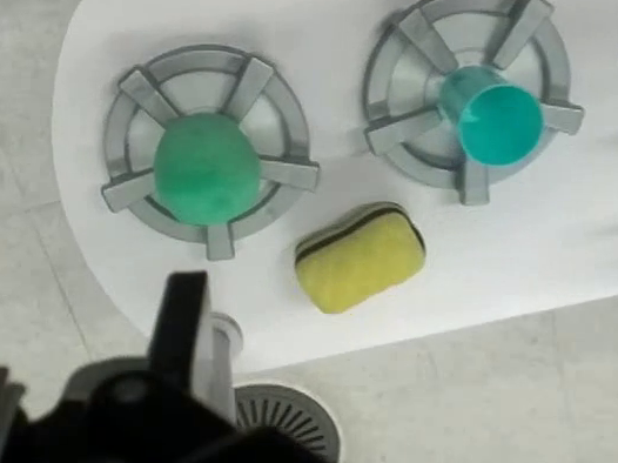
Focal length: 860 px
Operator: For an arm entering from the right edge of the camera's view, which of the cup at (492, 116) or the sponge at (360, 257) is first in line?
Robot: the cup
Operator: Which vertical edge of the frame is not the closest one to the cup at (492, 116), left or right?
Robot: left
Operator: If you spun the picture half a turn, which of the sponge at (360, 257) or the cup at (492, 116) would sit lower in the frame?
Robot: the cup
